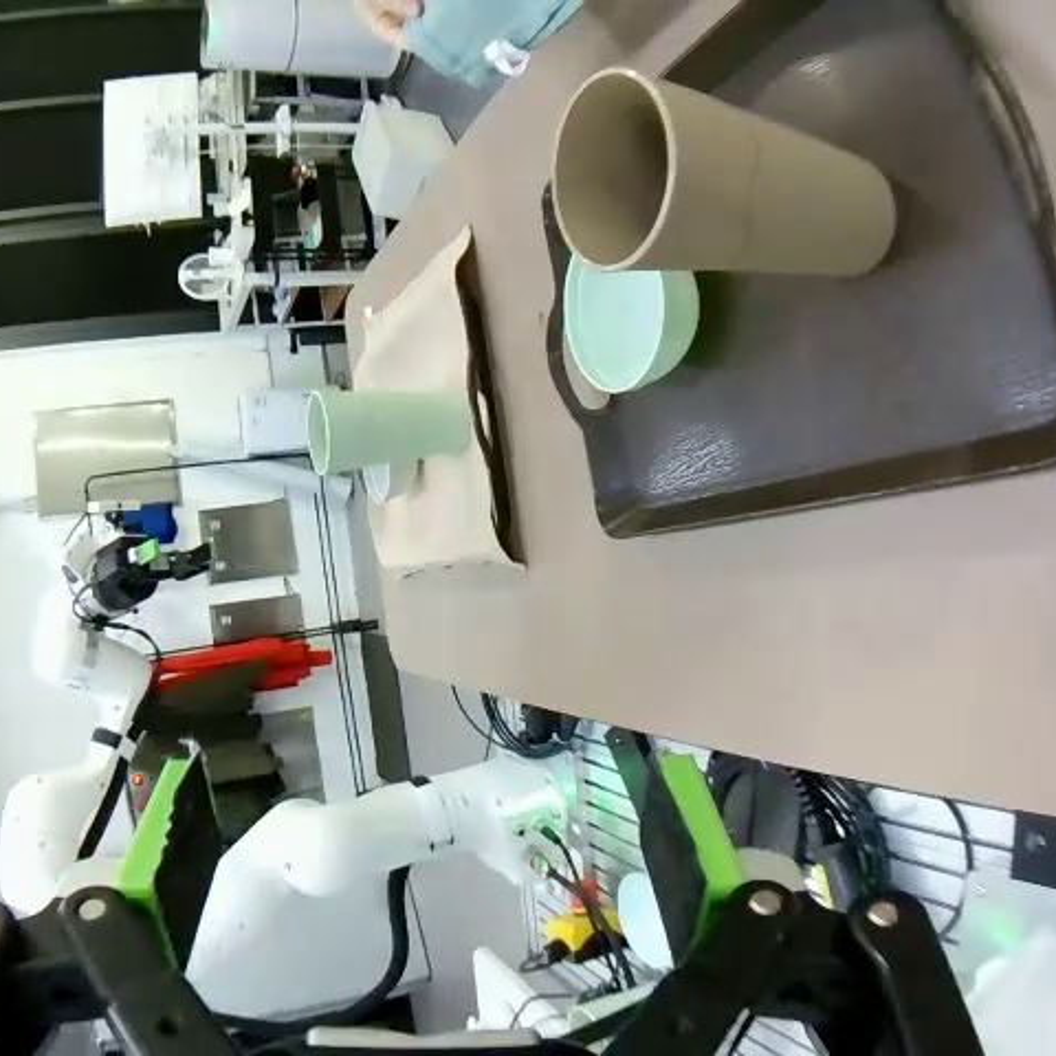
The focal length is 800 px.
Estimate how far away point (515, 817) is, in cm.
100.7
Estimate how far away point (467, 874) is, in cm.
355.7
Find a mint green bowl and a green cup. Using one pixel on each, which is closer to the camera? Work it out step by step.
Mint green bowl: at (630, 320), depth ≈ 49.4 cm
Green cup: at (359, 430), depth ≈ 76.7 cm
Depths: 49.4 < 76.7
Answer: mint green bowl
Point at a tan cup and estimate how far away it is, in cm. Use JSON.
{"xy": [674, 181], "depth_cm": 25.9}
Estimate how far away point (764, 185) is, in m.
0.28
